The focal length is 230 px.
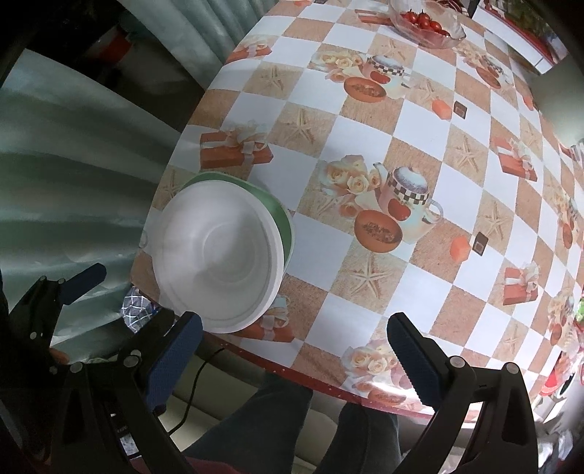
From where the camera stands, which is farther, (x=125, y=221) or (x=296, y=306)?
(x=125, y=221)

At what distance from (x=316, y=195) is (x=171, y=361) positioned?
7.65 inches

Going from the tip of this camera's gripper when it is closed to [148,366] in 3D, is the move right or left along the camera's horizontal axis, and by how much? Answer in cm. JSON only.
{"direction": "left", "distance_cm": 5.0}

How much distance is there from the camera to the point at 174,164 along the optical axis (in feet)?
0.807

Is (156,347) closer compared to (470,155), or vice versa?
(156,347)

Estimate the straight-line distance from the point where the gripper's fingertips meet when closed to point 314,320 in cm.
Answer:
10.7

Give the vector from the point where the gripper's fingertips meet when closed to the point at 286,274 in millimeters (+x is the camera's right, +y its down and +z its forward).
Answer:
(-8, -7, 99)

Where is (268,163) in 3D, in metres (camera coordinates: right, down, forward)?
(-0.027, -0.088, 0.228)

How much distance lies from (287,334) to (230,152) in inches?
8.42

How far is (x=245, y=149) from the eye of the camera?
23.1cm

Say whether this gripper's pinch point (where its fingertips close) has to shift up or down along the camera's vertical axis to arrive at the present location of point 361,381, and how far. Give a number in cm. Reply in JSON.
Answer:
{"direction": "down", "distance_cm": 12.1}

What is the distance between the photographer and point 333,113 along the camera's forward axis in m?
0.216

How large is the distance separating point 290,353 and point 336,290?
88 mm

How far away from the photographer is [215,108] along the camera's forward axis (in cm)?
23.6

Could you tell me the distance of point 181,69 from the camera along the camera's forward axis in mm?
471

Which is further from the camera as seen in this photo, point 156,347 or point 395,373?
point 395,373

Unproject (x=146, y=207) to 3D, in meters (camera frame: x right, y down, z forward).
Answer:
(-0.481, -0.125, 0.611)

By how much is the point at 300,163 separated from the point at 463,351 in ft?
0.982

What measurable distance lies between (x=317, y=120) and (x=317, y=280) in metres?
0.174

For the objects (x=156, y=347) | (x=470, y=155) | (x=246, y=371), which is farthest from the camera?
(x=246, y=371)

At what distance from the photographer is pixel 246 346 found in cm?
23.8

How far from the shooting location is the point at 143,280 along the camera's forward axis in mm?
259

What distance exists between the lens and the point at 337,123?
216mm

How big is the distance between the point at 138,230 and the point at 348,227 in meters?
0.697

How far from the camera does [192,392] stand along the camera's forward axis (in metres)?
0.624

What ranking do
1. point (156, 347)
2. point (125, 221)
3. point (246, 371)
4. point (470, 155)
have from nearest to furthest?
point (156, 347) < point (470, 155) < point (125, 221) < point (246, 371)

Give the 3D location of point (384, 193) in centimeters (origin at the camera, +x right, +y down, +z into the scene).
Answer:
(9.3, -5.3, 21.1)
